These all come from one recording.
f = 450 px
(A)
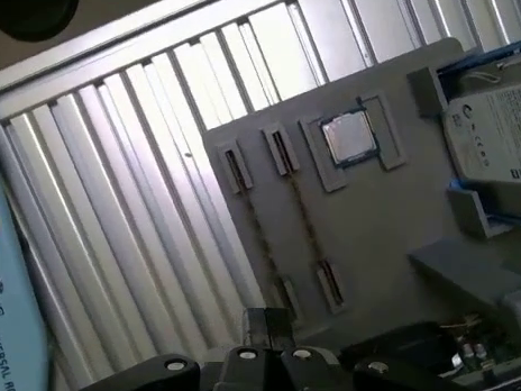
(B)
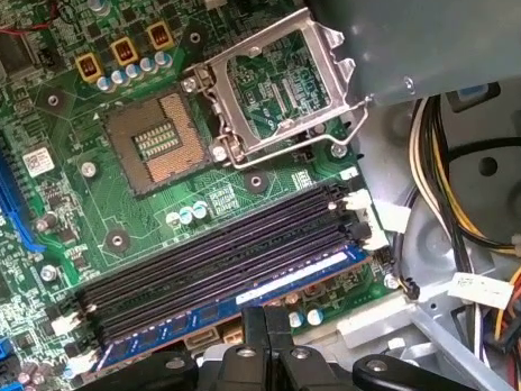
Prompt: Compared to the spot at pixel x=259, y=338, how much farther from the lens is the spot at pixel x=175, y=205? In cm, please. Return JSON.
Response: {"result_cm": 8}

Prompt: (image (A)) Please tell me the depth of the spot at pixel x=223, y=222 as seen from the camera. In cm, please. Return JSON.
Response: {"result_cm": 35}

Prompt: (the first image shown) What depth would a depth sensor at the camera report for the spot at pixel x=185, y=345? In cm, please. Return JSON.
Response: {"result_cm": 35}

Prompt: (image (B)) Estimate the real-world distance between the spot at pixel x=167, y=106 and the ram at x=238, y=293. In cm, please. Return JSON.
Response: {"result_cm": 10}

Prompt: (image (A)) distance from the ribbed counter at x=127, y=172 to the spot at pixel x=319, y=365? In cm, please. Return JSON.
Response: {"result_cm": 26}

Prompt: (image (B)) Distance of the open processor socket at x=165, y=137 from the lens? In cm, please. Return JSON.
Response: {"result_cm": 21}

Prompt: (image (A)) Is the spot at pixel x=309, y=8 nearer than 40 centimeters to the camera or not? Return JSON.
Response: {"result": true}

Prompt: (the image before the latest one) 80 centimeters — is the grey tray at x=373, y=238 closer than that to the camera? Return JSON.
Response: {"result": true}

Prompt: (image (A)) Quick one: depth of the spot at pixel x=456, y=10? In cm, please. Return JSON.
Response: {"result_cm": 34}

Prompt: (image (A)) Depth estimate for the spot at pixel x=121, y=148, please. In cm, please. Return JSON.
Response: {"result_cm": 34}

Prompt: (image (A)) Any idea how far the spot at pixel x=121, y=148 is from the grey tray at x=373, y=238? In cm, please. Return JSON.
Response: {"result_cm": 21}

